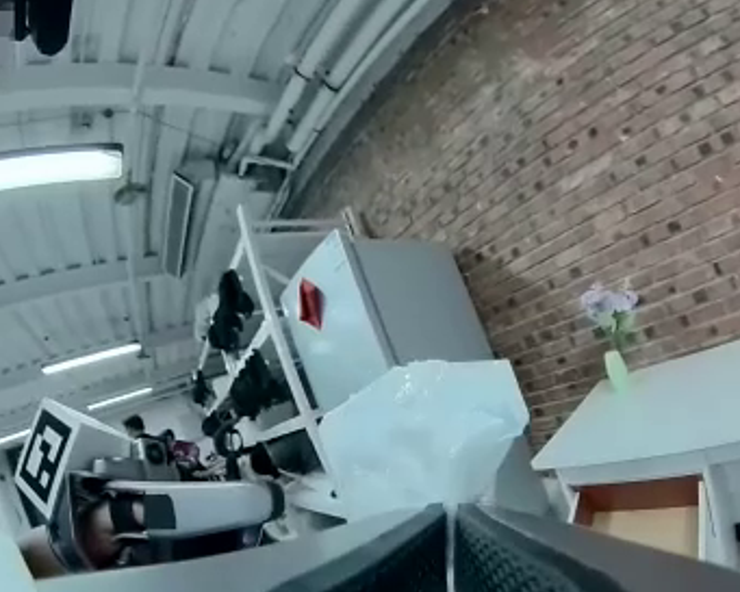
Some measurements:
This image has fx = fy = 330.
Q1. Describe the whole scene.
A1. A gripper holds a crinkled, see-through plastic sheet or bag in a large room with a brick wall and a pale ceiling with long lights. To the right, flowers stand on a white surface above an open drawer. To the left are a metal frame, dark equipment and a box with a black-and-white square marker.

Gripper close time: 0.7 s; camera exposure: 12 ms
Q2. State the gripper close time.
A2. The gripper close time is 0.7 s.

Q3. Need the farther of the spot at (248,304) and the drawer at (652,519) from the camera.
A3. The spot at (248,304).

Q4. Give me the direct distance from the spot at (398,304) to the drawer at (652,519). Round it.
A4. Approx. 39 inches.

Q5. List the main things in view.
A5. There is a clear plastic bag, a fridge-like cabinet with a red item on it, a vase of flowers, a white piece of furniture with an open drawer, a brick wall and ceiling lights.

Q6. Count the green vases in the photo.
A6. One green vase

